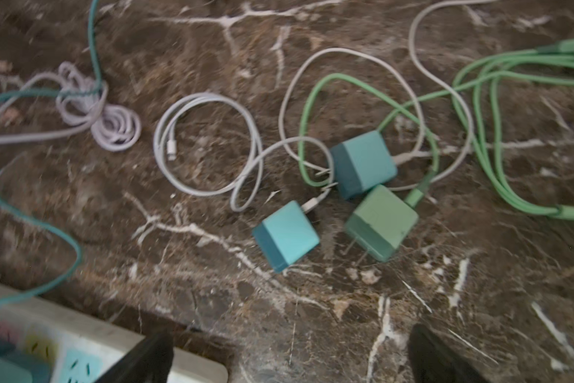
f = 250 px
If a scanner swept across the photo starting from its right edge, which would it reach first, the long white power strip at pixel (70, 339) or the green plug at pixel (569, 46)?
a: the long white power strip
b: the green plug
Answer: b
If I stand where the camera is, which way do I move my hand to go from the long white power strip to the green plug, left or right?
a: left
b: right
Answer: b
